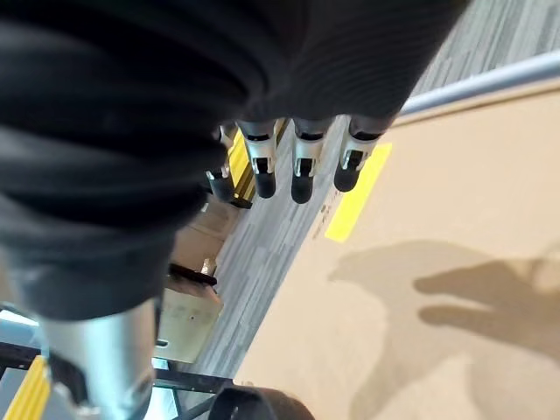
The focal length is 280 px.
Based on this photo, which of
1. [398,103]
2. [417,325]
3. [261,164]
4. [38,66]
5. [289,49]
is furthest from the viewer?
[417,325]

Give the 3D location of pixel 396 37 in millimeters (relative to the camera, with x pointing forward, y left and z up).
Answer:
(65, -31, 44)

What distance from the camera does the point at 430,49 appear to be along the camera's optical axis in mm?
72

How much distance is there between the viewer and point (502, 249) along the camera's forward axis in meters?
0.183

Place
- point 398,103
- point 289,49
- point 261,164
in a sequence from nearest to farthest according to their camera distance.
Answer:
point 289,49, point 398,103, point 261,164

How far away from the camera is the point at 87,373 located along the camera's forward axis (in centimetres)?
6.8

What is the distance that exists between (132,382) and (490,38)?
138.0 cm

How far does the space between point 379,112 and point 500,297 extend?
0.518 ft

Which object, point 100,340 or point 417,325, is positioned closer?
point 100,340

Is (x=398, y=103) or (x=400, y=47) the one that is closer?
(x=400, y=47)

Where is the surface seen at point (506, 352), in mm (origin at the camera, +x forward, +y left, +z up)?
(161, -140, -74)

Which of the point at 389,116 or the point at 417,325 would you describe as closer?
the point at 389,116

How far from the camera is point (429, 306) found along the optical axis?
0.678 ft

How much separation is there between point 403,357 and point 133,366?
203 millimetres

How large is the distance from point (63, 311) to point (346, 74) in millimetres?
86

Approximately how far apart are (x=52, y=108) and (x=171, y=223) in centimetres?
2.7

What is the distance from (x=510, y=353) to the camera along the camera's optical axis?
15.9cm

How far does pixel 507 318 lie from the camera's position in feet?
0.545

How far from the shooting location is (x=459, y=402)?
168mm

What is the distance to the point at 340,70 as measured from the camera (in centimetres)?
7.3

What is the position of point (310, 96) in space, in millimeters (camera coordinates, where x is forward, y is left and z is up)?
(83, -13, 38)

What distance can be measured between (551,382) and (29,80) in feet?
0.758

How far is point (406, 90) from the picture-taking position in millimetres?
86
